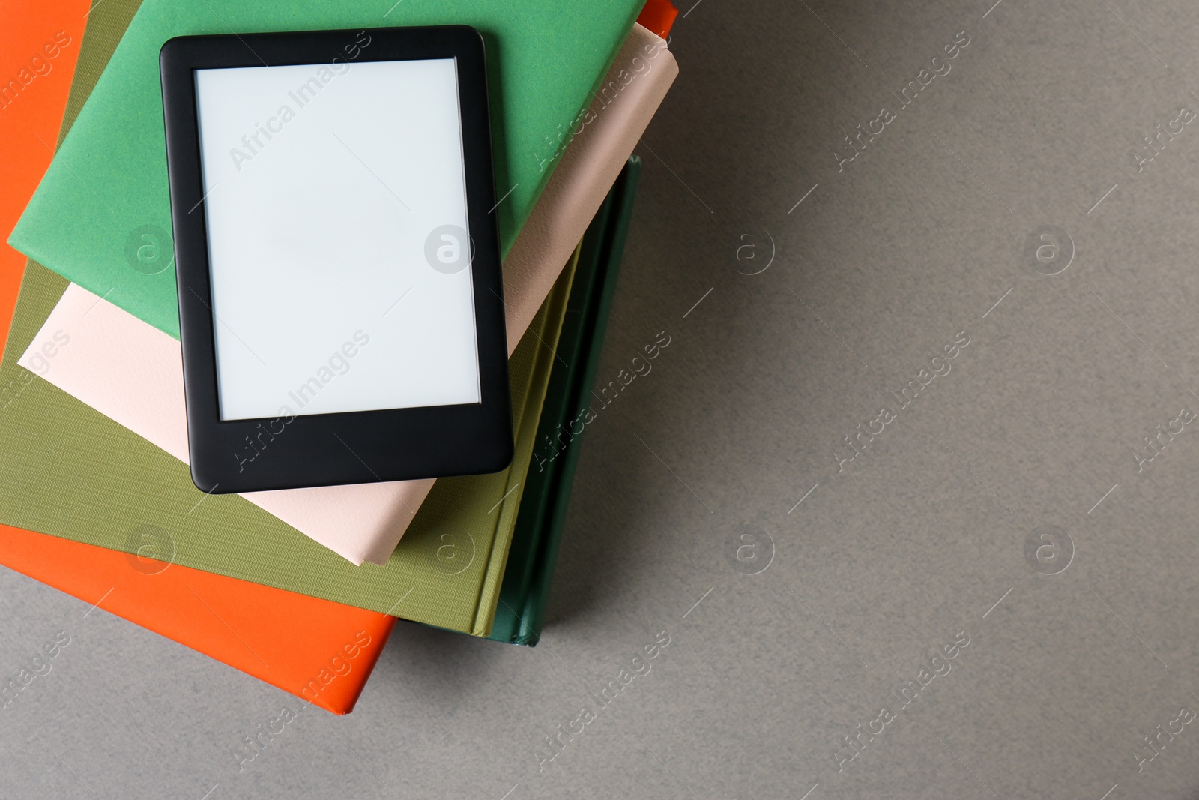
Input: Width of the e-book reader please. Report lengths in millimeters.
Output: 111
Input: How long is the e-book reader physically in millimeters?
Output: 157
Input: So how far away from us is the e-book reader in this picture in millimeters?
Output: 328
